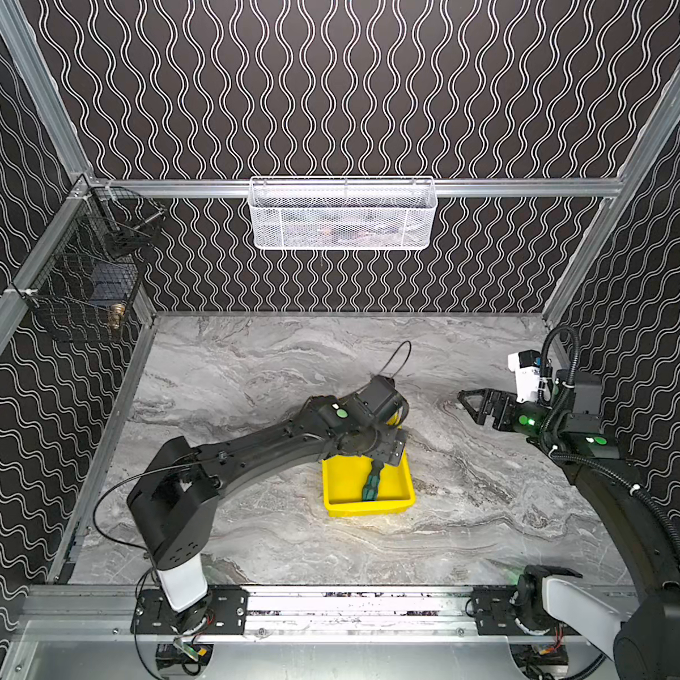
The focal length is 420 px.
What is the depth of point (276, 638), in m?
0.740
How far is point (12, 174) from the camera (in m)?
0.737
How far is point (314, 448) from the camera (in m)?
0.557
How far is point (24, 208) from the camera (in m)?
0.768
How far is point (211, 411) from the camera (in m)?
1.031
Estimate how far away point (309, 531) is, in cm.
85.3
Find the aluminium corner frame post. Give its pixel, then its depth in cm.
(610, 211), 97.6 cm
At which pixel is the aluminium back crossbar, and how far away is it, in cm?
(97, 186), 92.8 cm
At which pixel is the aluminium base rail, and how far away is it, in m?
(64, 614), 0.773 m
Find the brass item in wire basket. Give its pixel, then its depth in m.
(116, 309), 0.829 m
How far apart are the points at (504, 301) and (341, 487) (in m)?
0.735
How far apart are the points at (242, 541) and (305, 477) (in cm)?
17.7
